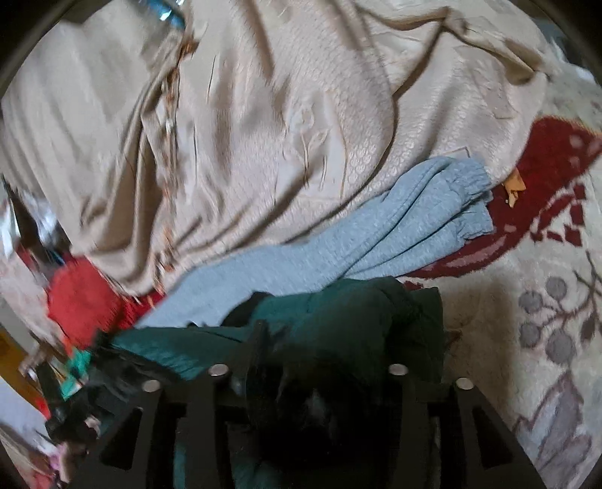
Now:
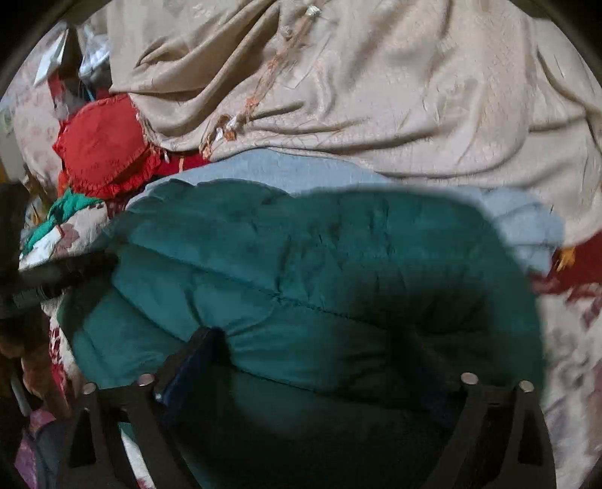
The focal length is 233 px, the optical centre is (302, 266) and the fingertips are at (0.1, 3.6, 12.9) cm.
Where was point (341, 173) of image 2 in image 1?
[253, 262]
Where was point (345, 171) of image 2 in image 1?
[255, 258]
